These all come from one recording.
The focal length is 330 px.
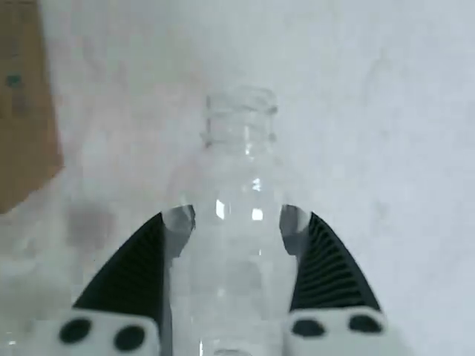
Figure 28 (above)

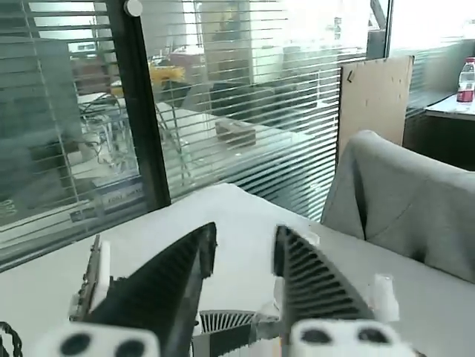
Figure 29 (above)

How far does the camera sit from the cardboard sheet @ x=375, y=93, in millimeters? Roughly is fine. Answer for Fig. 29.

The cardboard sheet @ x=375, y=93 sits about 1158 mm away.

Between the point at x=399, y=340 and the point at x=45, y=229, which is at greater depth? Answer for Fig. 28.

The point at x=45, y=229.

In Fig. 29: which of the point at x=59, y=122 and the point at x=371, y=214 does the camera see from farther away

The point at x=59, y=122, by depth.

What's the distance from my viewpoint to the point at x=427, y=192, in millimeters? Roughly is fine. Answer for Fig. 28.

184 mm.

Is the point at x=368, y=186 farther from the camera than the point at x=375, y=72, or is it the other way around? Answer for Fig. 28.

Looks like the point at x=368, y=186.

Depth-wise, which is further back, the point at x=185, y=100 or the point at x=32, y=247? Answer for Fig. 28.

The point at x=32, y=247 lies farther out.

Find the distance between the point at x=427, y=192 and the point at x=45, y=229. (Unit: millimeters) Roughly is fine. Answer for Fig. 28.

About 222 mm, straight-line.

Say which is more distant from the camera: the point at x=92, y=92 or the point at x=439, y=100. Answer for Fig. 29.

The point at x=439, y=100, I'd say.

